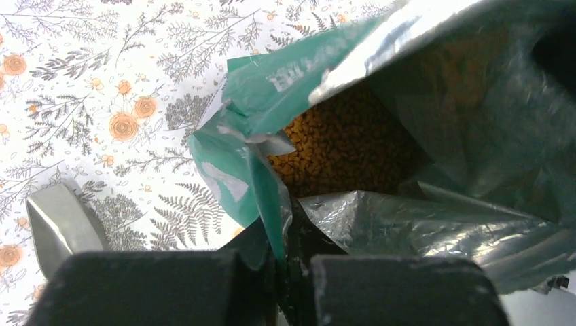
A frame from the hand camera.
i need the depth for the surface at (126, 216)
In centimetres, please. approximately 42.2cm
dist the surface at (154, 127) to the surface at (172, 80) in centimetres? approximately 7.3cm
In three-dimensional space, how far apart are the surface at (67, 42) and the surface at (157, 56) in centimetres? approximately 12.1cm
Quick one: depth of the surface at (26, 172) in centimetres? approximately 40.4cm
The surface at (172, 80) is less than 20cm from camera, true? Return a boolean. false
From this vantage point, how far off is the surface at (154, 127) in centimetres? approximately 42.0cm
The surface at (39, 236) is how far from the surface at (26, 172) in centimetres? approximately 9.5cm
